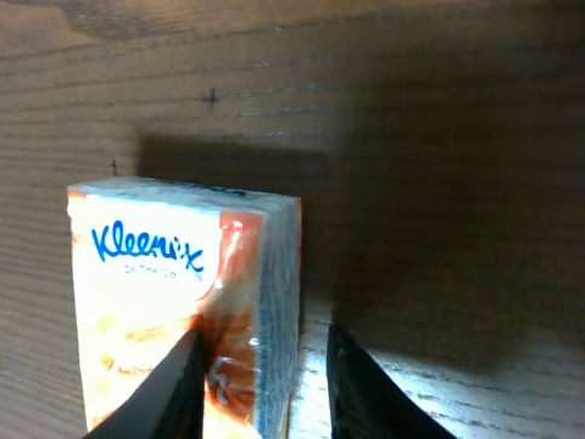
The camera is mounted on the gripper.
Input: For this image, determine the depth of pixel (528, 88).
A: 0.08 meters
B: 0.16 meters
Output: A
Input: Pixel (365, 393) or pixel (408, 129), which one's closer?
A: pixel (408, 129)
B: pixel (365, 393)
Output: B
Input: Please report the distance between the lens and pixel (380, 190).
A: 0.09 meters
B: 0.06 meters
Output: A
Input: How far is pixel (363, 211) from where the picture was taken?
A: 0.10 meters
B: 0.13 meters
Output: A
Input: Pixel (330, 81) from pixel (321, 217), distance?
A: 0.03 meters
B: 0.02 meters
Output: A
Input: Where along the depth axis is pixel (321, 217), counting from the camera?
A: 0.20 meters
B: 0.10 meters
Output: B
